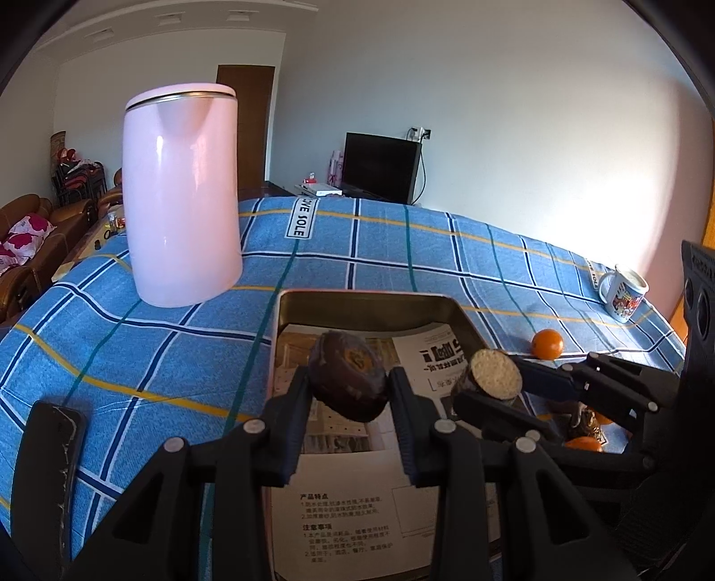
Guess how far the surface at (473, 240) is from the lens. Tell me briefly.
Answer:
The camera is separated from the surface at (473, 240) by 40.4 centimetres.
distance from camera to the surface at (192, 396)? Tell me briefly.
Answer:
The surface at (192, 396) is at a depth of 15.9 centimetres.
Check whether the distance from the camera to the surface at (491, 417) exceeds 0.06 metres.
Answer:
Yes
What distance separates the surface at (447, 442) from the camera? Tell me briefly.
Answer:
The camera is separated from the surface at (447, 442) by 6.9 centimetres.
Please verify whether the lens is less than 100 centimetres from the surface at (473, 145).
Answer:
No
